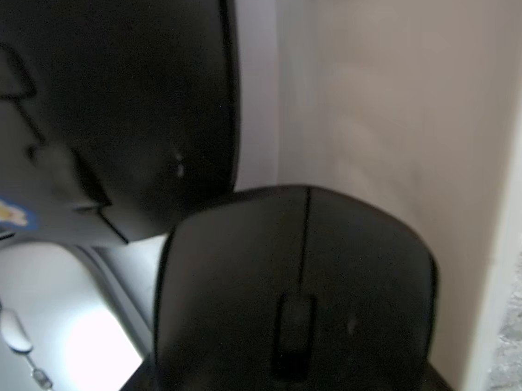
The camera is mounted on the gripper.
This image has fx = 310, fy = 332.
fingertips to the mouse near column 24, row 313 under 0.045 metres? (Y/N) N
